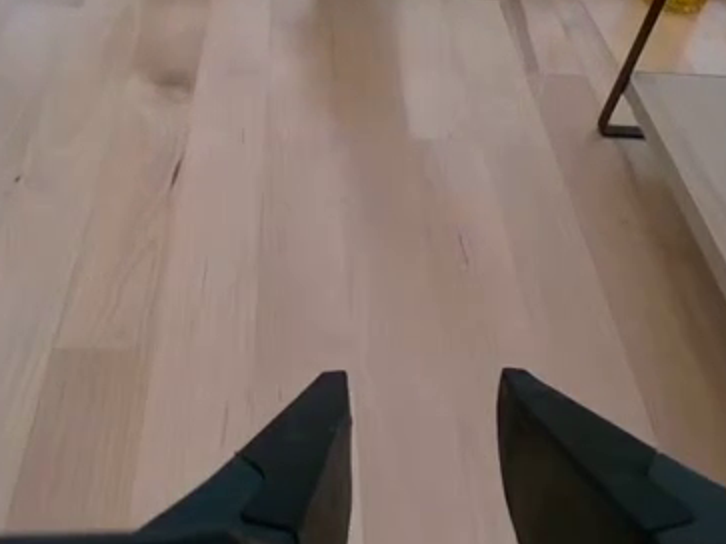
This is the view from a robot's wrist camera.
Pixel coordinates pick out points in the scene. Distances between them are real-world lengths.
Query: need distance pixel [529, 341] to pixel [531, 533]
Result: roughly 9.9in
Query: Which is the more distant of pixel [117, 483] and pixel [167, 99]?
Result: pixel [167, 99]
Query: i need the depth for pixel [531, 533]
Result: roughly 3.5in
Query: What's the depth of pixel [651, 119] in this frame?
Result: roughly 15.2in
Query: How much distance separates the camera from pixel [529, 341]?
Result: roughly 13.0in
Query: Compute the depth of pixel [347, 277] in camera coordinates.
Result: roughly 13.6in
